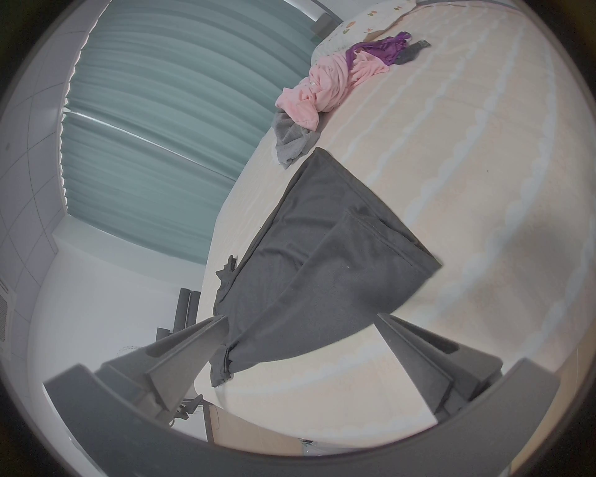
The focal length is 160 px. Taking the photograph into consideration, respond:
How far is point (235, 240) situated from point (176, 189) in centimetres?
155.2

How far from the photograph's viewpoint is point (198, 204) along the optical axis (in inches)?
67.14

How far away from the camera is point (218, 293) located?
52.0cm

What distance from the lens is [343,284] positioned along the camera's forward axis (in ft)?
0.542

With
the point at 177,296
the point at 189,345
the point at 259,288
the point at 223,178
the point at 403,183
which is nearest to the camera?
the point at 189,345

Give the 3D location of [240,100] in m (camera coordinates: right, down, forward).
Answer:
(-0.482, -1.169, 1.055)

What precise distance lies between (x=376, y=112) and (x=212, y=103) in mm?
1492

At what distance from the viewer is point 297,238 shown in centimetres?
26.6

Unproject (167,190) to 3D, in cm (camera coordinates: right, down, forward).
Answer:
(-147.6, -54.7, 147.1)

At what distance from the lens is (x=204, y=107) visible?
1.014 meters

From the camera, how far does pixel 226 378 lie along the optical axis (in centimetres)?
29.5

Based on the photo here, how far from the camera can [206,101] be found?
0.980 metres

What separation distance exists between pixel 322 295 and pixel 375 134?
0.239 meters

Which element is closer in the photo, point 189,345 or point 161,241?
point 189,345

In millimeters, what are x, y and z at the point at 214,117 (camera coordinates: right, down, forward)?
(-725, -1055, 1101)

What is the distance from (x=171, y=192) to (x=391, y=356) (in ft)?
7.075

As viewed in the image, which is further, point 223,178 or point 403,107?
point 223,178

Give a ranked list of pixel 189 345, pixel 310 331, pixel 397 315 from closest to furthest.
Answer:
pixel 189 345
pixel 397 315
pixel 310 331

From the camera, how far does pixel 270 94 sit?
107.5 centimetres

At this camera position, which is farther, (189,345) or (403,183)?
(403,183)

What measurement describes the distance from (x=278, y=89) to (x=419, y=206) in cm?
157.3

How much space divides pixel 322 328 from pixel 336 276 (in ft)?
0.204

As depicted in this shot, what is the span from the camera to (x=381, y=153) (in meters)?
0.183
